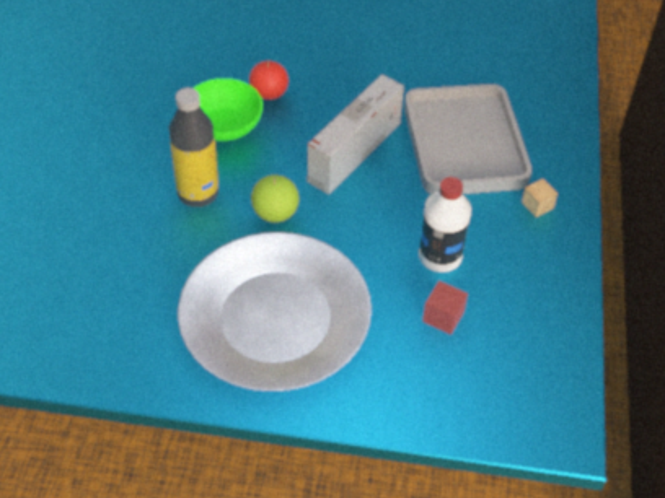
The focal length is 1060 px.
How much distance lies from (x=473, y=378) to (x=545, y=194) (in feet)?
1.025

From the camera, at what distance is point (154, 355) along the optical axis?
1.371m

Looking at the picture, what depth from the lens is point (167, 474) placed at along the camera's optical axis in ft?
6.329

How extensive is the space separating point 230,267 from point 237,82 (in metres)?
0.335

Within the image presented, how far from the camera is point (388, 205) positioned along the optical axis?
1.534 m

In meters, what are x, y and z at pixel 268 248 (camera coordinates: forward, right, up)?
(1.461, -0.088, 0.002)

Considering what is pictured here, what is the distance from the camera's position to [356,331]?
137.8cm

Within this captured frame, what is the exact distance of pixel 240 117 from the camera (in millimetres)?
1630

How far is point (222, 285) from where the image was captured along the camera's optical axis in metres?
1.430

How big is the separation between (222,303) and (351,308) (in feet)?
0.557

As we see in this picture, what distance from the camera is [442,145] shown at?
160.7 cm

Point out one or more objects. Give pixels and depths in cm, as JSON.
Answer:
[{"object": "block", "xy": [445, 308], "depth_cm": 137.4}, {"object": "bottle", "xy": [445, 227], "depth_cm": 138.7}, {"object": "box", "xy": [354, 134], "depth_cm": 151.0}]

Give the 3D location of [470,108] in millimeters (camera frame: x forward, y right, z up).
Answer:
(1659, 217, 222)

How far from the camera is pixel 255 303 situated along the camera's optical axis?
1.419m
